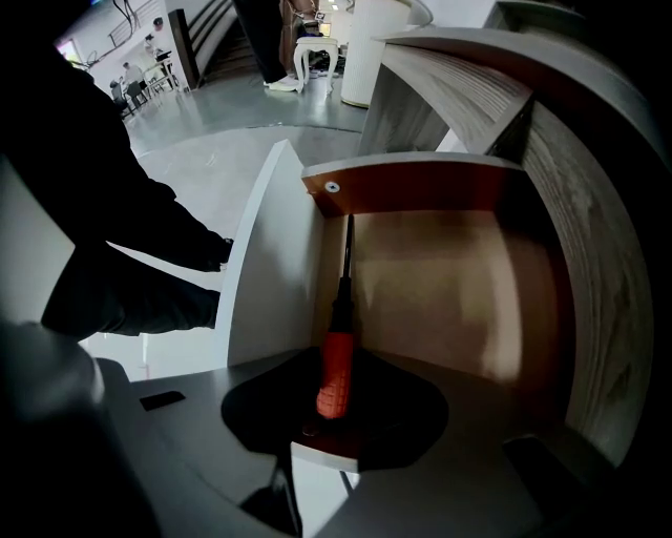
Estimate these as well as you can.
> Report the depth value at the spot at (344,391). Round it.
The depth is 9 centimetres.
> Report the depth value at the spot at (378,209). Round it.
The depth is 13 centimetres.
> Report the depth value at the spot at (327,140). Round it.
The depth is 57 centimetres.
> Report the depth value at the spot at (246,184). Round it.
The depth is 70 centimetres.
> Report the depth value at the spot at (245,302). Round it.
The depth is 7 centimetres.
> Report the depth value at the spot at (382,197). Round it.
The depth is 11 centimetres.
